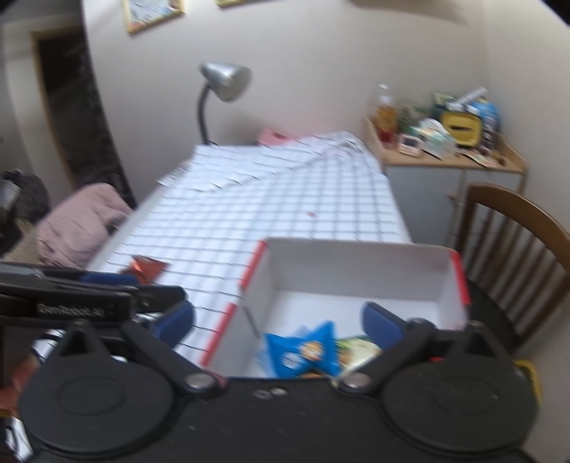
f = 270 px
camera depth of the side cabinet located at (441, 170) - 732 millimeters.
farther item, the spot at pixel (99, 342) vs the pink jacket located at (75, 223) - The pink jacket located at (75, 223).
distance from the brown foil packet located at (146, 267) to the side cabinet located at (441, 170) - 887 millimeters.
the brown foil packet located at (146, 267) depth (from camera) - 489 millimeters.
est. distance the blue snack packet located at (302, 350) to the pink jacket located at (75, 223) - 1192 millimeters.
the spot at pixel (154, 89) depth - 996 millimeters.
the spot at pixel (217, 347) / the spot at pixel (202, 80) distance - 1109 millimeters.
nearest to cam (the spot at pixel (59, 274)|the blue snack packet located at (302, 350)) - The spot at pixel (59, 274).
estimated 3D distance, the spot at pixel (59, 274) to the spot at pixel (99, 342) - 164 millimeters.
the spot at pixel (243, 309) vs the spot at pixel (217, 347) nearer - The spot at pixel (217, 347).
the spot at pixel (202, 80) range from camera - 965 millimeters.
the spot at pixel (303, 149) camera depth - 905 millimeters.
